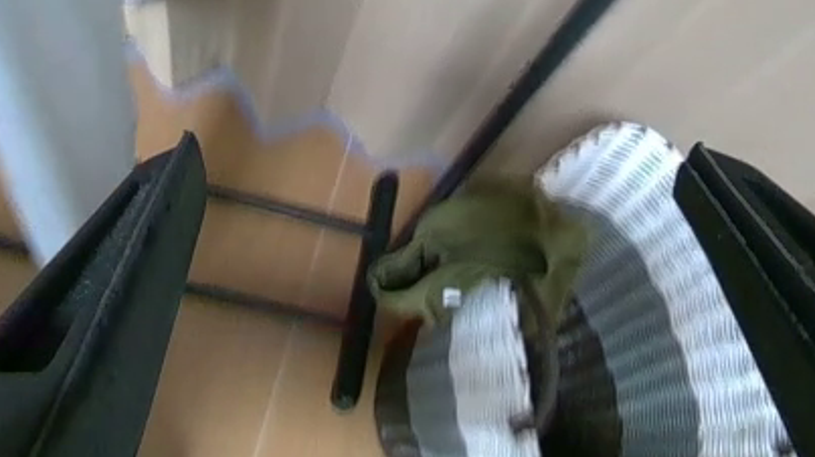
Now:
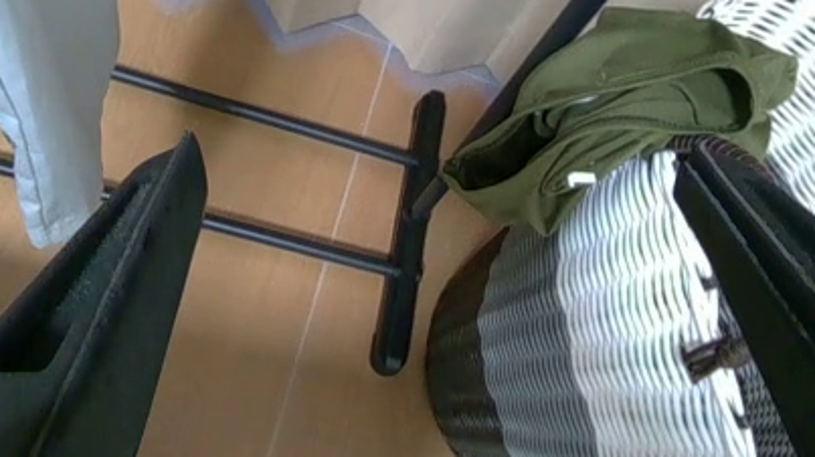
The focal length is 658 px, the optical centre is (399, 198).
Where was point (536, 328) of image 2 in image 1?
[438, 388]
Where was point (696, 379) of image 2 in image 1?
[516, 434]
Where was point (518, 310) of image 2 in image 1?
[429, 373]
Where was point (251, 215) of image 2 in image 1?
[235, 282]
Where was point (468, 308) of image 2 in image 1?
[401, 361]
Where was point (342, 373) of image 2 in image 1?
[308, 410]
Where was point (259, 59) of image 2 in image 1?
[242, 151]
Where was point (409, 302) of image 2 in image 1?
[362, 352]
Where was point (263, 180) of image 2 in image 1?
[245, 253]
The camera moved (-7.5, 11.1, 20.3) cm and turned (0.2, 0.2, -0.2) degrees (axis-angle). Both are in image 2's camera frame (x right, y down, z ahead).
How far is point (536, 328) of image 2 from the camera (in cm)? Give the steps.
In image 1: (438, 388)
Lens distortion: small
Corrected for the turn = (438, 388) rotated by (-0.2, -0.2, 0.2) degrees = (435, 391)
Parallax in x = 435 − 536 = -101 px
Pixels from centre = 435 − 399 = 36 px
Depth = (focal length × move right − pixels from centre × move ahead) / parallax = (658 × (-7.5) − 36 × 20.3) / (-101) = (-4935 − 730.8) / (-101) = -5665.8 / (-101) = 56.1 cm
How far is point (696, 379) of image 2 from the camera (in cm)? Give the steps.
In image 1: (516, 434)
Lens distortion: small
Corrected for the turn = (516, 434) rotated by (-0.2, -0.2, 0.2) degrees = (513, 437)
Parallax in x = 513 − 696 = -183 px
Pixels from centre = 513 − 399 = 114 px
Depth = (focal length × move right − pixels from centre × move ahead) / parallax = (658 × (-7.5) − 114 × 20.3) / (-183) = (-4935 − 2314.2) / (-183) = -7249.2 / (-183) = 39.6 cm
